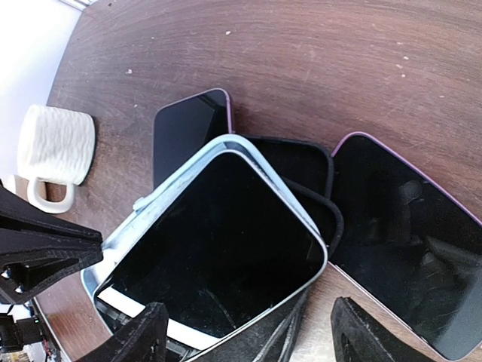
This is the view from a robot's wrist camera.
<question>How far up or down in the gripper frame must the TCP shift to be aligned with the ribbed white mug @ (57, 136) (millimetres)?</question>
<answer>38 up</answer>
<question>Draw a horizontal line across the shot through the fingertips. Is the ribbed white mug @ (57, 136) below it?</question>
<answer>no</answer>
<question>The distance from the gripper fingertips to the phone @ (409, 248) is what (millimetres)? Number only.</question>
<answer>90</answer>
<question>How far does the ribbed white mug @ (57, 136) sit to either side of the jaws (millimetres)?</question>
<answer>217 to the left</answer>
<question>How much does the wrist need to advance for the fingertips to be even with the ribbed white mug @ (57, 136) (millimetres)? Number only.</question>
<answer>173</answer>
